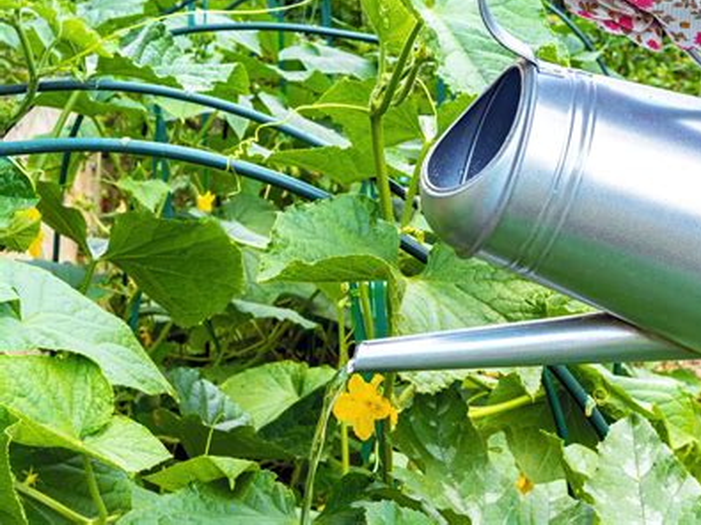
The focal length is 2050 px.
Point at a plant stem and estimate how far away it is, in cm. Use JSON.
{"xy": [378, 121], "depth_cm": 190.1}
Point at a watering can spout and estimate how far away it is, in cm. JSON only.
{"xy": [517, 344], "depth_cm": 146.0}
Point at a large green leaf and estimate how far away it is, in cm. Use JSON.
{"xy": [458, 13], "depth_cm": 184.3}
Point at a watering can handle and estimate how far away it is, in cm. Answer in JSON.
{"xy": [696, 55], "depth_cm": 151.1}
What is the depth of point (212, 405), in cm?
207.9
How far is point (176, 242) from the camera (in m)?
2.018
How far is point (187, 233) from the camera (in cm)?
201.0
